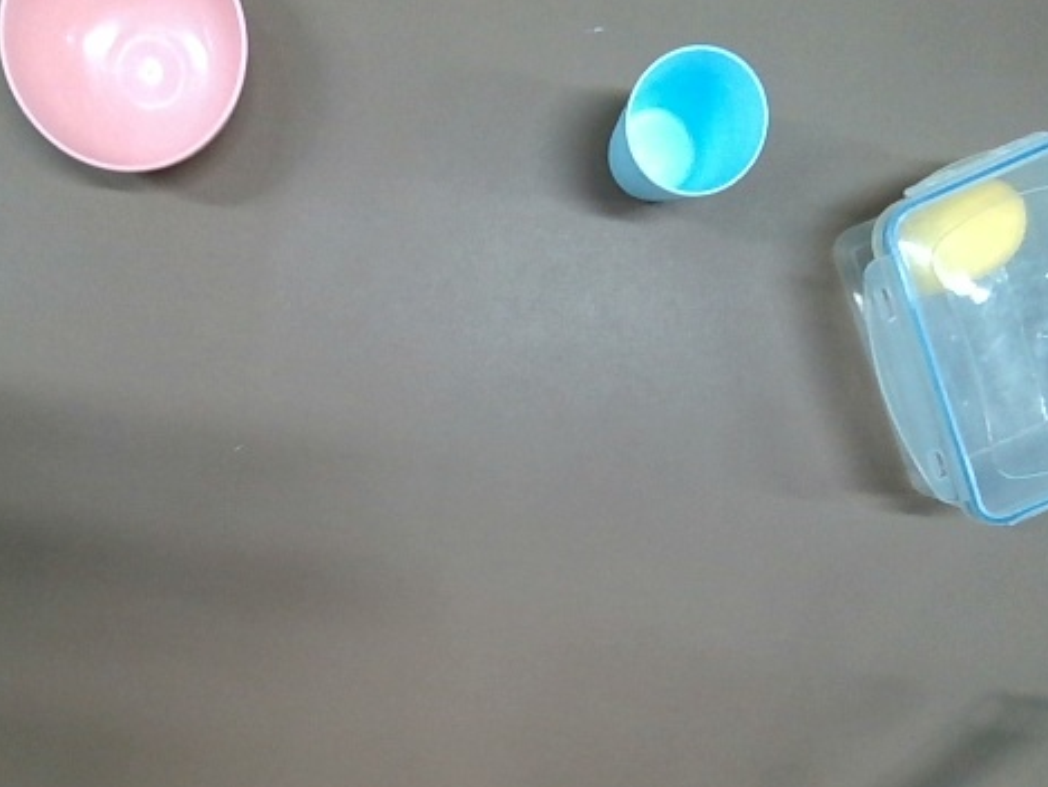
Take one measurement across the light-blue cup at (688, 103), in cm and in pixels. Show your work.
Physical size ≈ 8.5 cm
Opposite edges: (688, 45), (688, 195)
Apparent size = 195 − 45 = 150 px
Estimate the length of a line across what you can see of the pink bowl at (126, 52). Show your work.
Physical size ≈ 13.2 cm
Opposite edges: (3, 67), (244, 67)
Apparent size = 244 − 3 = 241 px
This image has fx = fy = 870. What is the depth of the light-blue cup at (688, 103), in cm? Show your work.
Distance from the camera = focal length × physical size / apparent size = 870 × 8.5 / 150 = 49.3 cm
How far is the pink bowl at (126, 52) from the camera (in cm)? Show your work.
Distance from the camera = focal length × physical size / apparent size = 870 × 13.2 / 241 = 47.7 cm
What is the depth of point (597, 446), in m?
0.564
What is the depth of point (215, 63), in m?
0.503
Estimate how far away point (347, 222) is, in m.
0.535
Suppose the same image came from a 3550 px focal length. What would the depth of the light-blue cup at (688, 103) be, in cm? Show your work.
Distance from the camera = focal length × physical size / apparent size = 3550 × 8.5 / 150 = 201.2 cm
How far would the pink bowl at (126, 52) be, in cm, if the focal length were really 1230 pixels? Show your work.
Distance from the camera = focal length × physical size / apparent size = 1230 × 13.2 / 241 = 67.4 cm
